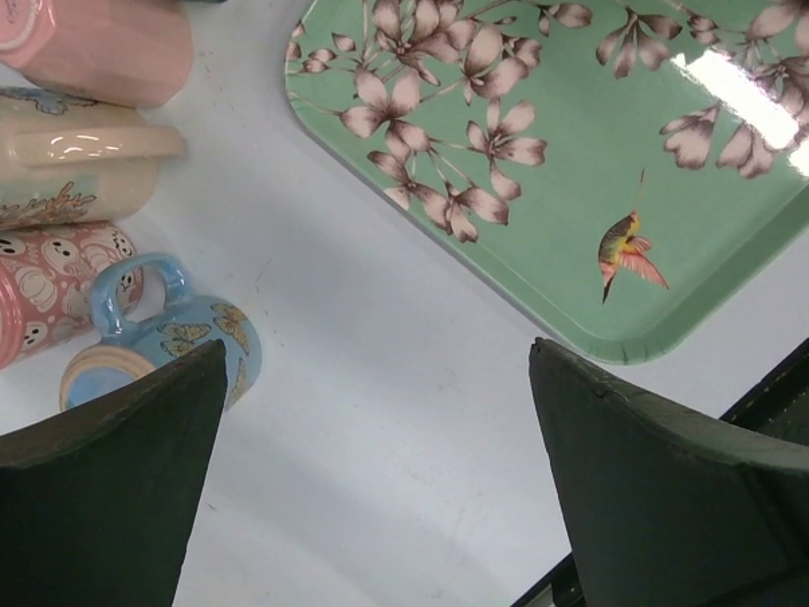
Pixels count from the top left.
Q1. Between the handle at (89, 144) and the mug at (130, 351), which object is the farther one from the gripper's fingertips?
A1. the handle

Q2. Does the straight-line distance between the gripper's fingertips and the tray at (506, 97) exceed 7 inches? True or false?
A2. true

